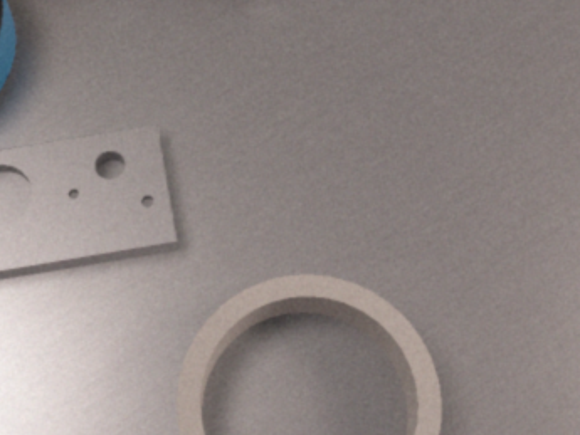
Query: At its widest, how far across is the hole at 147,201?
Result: About 0.005 meters.
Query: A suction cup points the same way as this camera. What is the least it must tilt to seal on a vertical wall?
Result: About 71°.
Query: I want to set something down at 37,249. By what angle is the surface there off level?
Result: About 0°.
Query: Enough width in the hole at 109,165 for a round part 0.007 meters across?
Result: Yep.
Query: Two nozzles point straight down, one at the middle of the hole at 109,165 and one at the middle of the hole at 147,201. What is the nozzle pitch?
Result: About 0.021 meters.
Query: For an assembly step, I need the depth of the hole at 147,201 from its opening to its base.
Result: About 0.004 meters.
